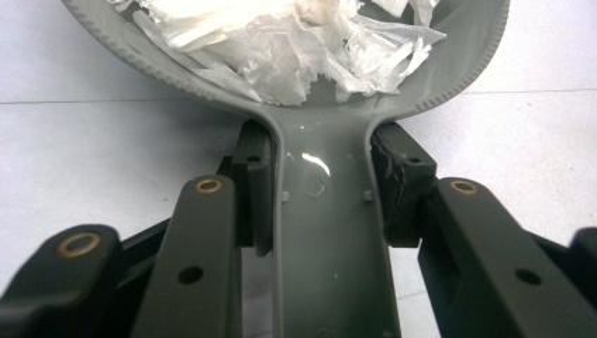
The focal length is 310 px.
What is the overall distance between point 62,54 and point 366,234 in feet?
0.412

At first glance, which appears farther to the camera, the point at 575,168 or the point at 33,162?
the point at 575,168

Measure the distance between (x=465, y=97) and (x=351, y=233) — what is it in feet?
0.382

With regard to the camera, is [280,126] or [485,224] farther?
[280,126]

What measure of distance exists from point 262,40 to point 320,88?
0.087 ft

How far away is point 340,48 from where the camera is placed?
0.367 feet

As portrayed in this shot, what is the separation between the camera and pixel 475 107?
0.511ft

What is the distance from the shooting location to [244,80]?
0.358 feet

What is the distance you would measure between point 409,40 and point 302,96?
50mm

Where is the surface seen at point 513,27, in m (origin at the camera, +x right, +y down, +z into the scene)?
(0.133, -0.087, 0.187)

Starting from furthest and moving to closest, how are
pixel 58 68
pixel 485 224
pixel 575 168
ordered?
pixel 575 168 → pixel 58 68 → pixel 485 224

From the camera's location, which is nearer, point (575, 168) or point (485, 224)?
point (485, 224)

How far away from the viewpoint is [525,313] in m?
0.046

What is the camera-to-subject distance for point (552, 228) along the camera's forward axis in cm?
13.9

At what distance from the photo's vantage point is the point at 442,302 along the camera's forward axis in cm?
7.0

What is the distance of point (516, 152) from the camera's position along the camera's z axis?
15.1 centimetres

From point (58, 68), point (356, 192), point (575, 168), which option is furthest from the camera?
point (575, 168)

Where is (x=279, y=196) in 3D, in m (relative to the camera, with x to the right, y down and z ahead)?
(-0.005, 0.008, 0.085)

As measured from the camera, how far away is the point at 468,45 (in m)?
0.112

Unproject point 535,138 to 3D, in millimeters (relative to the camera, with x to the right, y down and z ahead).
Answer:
(124, -15, 157)

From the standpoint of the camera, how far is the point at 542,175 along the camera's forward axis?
0.149 m

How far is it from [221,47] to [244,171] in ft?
0.176
